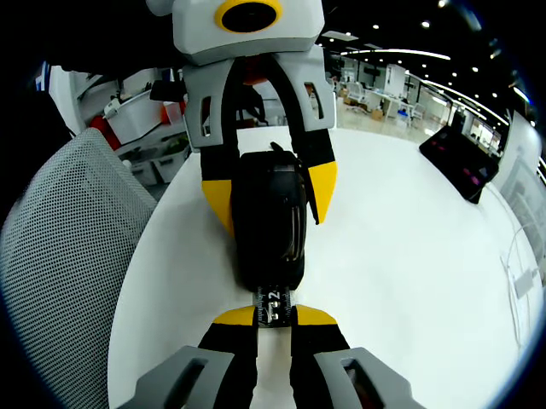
Operator: From where the camera is, is the spot at 135,227 the more distant one compared to the case @ 268,221?
[A] Yes [B] No
Robot: A
Operator: Let me know the depth of the spot at 130,254.
[A] 7 inches [B] 4 inches
Robot: A
Operator: Measured from the camera, is the spot at 148,197 farther than the spot at 168,267?
[A] No [B] Yes
Robot: B
Operator: Let me know the depth of the spot at 200,204.
[A] 16 inches [B] 9 inches
Robot: B
Operator: How far is the spot at 287,346 from me, looking through this camera?
[A] 4 inches [B] 8 inches [C] 2 inches
Robot: A
Operator: If I'm looking through this camera, how far away is the spot at 386,165?
[A] 21 inches [B] 11 inches
Robot: B
Operator: Measure how far the spot at 135,227 and the case @ 268,221 are from each other.
[A] 16 inches [B] 8 inches [C] 4 inches [D] 32 inches
Robot: B
